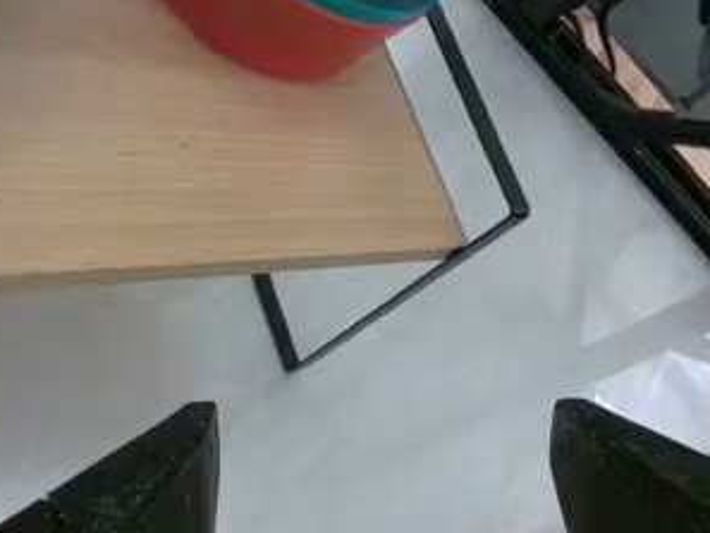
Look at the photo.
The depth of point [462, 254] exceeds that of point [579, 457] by 226 mm.
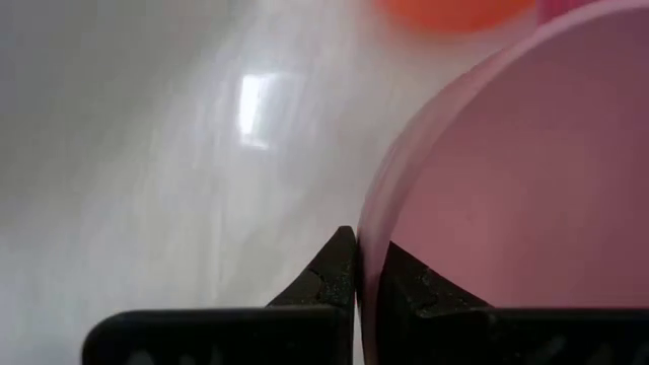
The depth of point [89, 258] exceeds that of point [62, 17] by 33 mm.
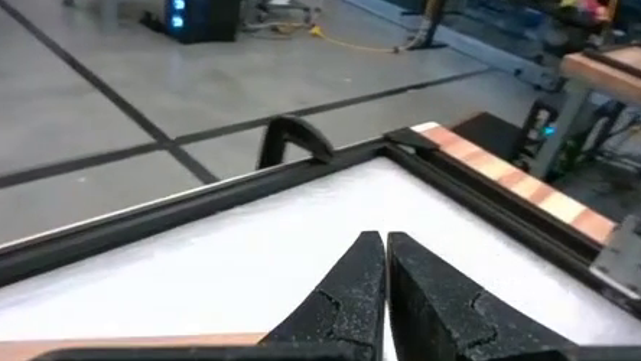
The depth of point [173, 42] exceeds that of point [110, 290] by 2839 mm.
